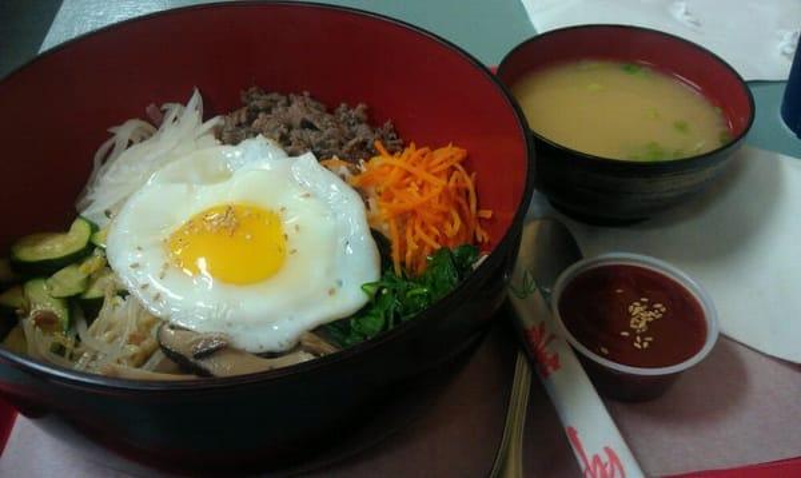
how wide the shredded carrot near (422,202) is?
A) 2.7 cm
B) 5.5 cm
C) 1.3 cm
B
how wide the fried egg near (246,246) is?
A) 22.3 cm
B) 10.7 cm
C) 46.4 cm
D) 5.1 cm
B
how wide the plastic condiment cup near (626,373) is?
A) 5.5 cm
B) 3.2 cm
A
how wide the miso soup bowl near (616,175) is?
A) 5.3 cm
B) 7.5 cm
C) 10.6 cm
C
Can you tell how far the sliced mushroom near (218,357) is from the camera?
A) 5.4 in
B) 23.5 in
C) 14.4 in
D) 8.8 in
C
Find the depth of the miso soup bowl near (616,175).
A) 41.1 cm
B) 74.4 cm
A
